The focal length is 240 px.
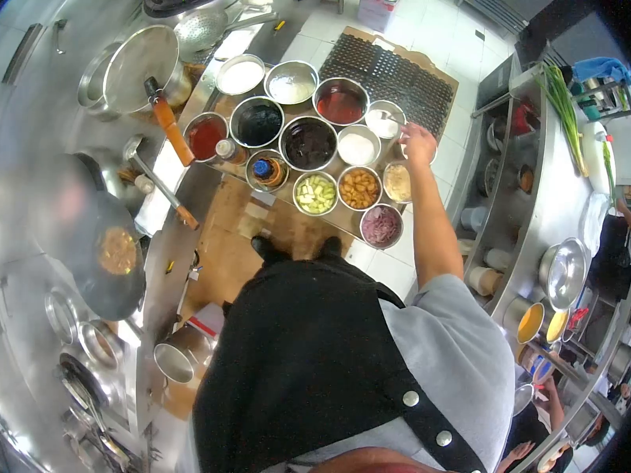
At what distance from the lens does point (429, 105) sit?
135.4cm

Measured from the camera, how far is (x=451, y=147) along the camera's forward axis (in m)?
1.437

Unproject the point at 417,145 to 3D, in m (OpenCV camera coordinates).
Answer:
(0.239, -0.208, 0.501)

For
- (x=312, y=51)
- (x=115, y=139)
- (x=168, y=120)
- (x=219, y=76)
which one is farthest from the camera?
(x=312, y=51)

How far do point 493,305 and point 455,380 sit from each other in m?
0.768

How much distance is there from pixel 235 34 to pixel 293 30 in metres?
0.484

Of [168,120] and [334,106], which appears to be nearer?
[168,120]

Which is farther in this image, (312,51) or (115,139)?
(312,51)

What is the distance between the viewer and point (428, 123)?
4.504 feet

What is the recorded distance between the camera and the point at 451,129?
1.407 meters

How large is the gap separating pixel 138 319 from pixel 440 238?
1059 mm

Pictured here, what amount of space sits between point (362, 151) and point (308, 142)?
0.519 ft

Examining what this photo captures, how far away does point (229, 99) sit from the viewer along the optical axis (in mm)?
699

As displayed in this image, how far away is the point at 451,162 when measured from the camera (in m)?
1.448

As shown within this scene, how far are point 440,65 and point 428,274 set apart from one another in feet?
6.148

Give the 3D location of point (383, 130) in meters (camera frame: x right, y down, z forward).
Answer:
(0.204, -0.307, 0.646)

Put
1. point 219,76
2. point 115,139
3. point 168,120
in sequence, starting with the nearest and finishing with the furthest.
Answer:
point 168,120 → point 219,76 → point 115,139

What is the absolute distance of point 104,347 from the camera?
31.16 inches

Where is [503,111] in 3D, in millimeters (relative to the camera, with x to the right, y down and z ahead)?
(1115, -718, 950)

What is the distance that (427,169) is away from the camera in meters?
0.481

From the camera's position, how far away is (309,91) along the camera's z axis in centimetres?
64.4

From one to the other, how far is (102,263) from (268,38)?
3.571ft
